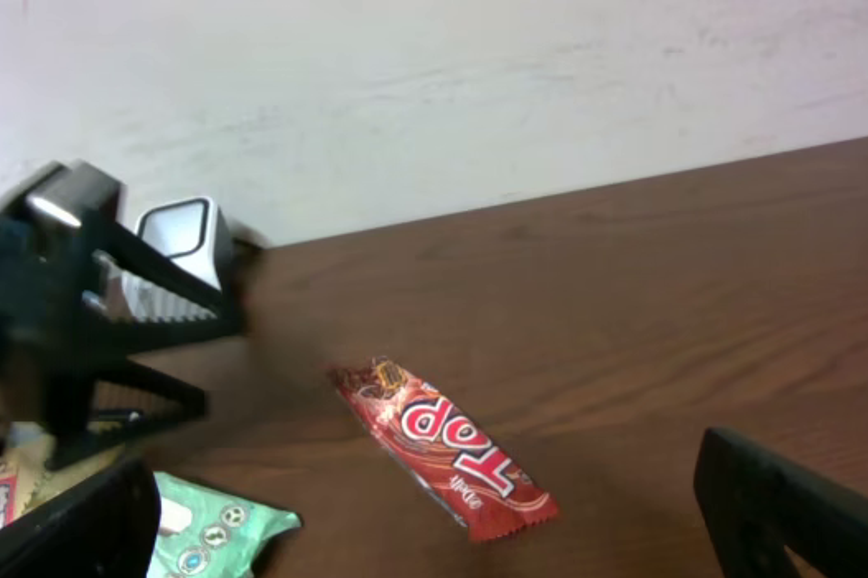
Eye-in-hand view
1. How much is the width of the bar?
4.5 cm
2. How far off is the bar from whoever took this picture?
29.1 cm
